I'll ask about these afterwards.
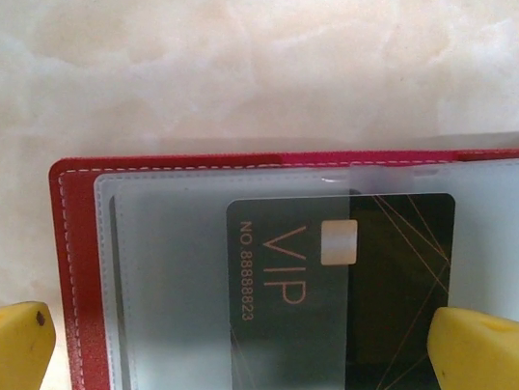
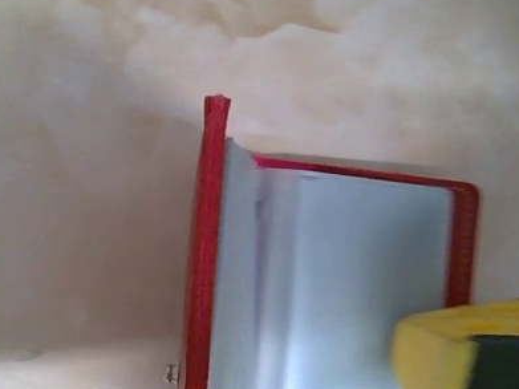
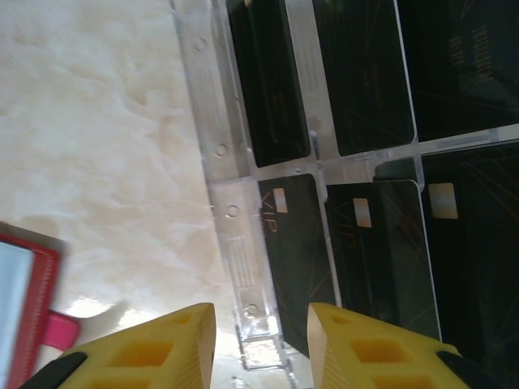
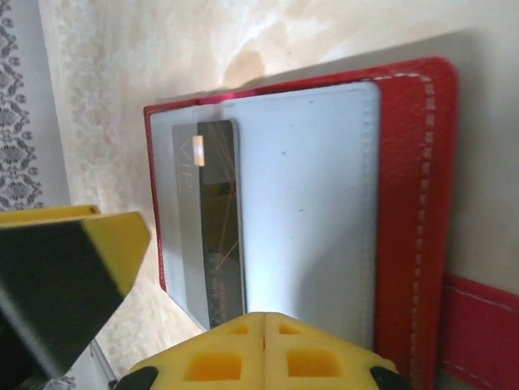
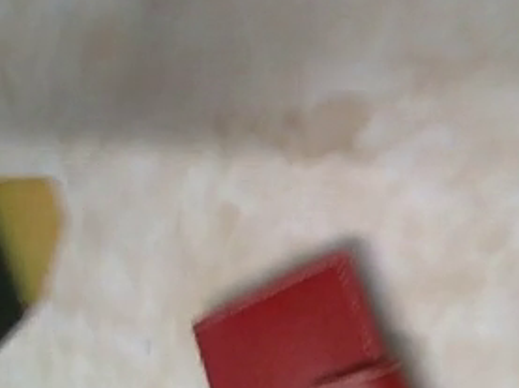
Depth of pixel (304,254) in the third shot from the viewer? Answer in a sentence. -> Relative to the camera, pixel (304,254) in the third shot sits at a depth of 13.5 centimeters.
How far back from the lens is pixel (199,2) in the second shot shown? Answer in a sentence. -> Pixel (199,2) in the second shot shown sits 15.7 centimeters from the camera.
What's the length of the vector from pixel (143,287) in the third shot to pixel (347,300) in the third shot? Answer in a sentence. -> The vector from pixel (143,287) in the third shot to pixel (347,300) in the third shot has a length of 13.0 centimeters.
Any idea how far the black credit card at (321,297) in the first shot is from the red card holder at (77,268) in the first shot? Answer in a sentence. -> distance from the black credit card at (321,297) in the first shot to the red card holder at (77,268) in the first shot is roughly 6.3 centimeters
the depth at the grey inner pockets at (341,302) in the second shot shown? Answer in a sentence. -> By my estimate, the grey inner pockets at (341,302) in the second shot shown is 16.5 centimeters from the camera.
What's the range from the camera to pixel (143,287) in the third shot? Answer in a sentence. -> The distance between the lens and pixel (143,287) in the third shot is 19.6 centimeters.
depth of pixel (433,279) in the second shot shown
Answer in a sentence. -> In camera coordinates, pixel (433,279) in the second shot shown has a depth of 17.9 centimeters.
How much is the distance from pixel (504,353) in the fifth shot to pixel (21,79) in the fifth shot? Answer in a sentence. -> The actual distance between pixel (504,353) in the fifth shot and pixel (21,79) in the fifth shot is close to 28.5 centimeters.
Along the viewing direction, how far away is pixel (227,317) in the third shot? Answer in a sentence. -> The scene depth at pixel (227,317) in the third shot is 19.6 centimeters.
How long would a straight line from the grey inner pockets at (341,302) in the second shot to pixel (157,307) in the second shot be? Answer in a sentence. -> Measured point to point, the grey inner pockets at (341,302) in the second shot and pixel (157,307) in the second shot are 5.7 centimeters apart.
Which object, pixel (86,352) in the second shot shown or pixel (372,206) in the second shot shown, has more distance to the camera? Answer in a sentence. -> For pixel (86,352) in the second shot shown versus pixel (372,206) in the second shot shown, the deeper object is pixel (372,206) in the second shot shown.
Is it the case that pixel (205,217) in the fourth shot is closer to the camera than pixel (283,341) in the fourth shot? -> no
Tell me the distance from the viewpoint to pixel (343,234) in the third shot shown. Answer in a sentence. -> The camera sees pixel (343,234) in the third shot shown at a depth of 11.7 centimeters.
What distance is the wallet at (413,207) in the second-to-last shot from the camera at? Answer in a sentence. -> The image puts the wallet at (413,207) in the second-to-last shot at a depth of 6.8 centimeters.
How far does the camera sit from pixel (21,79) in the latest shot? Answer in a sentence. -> Relative to the camera, pixel (21,79) in the latest shot sits at a depth of 40.2 centimeters.
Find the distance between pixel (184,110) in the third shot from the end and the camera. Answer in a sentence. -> The scene depth at pixel (184,110) in the third shot from the end is 18.7 centimeters.
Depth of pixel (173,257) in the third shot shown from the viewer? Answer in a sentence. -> By my estimate, pixel (173,257) in the third shot shown is 19.4 centimeters from the camera.
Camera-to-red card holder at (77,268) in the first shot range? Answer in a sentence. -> The red card holder at (77,268) in the first shot sits 9.7 centimeters from the camera.
